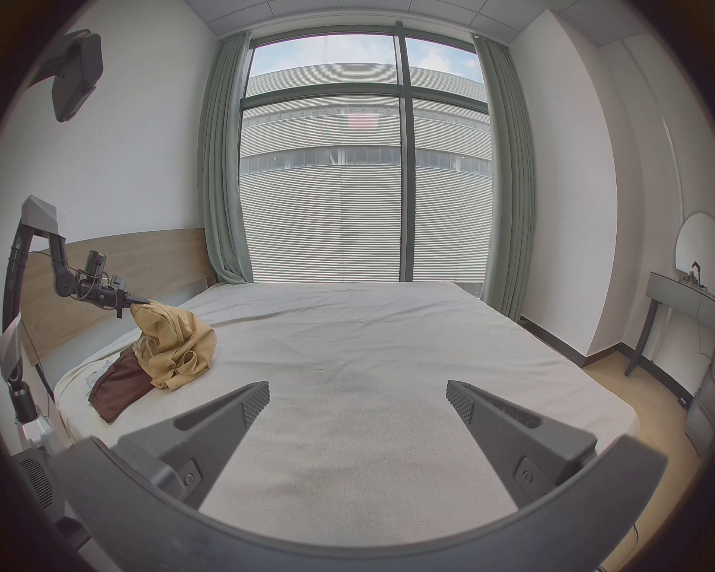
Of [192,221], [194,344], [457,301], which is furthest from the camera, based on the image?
[192,221]

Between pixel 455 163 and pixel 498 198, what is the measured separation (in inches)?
17.24

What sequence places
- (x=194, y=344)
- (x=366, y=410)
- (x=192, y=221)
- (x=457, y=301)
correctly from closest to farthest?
(x=366, y=410)
(x=194, y=344)
(x=457, y=301)
(x=192, y=221)

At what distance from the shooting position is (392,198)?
147.8 centimetres

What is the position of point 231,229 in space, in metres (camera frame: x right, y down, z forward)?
(-0.992, -0.446, 1.314)

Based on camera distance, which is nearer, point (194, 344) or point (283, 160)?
point (194, 344)

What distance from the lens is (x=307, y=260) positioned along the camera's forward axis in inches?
61.76

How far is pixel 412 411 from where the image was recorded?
377 mm

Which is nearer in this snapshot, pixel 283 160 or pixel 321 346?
pixel 321 346

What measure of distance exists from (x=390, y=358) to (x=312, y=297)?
709 mm

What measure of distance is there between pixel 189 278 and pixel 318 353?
1242 mm

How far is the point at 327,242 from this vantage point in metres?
1.544

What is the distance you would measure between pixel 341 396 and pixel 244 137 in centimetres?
197.9

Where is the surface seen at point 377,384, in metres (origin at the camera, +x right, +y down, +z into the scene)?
(0.052, 0.255, 0.468)

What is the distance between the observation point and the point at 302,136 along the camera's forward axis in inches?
51.05

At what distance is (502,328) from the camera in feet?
2.318

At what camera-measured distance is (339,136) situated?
131.6 centimetres

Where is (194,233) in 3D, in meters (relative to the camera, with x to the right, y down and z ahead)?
(-1.244, -0.401, 1.174)

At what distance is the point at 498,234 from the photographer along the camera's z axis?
129.6cm

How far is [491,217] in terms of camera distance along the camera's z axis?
138.6cm

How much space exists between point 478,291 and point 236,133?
244.8cm

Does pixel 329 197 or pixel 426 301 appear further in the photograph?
pixel 329 197

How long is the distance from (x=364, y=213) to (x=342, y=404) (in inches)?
54.84
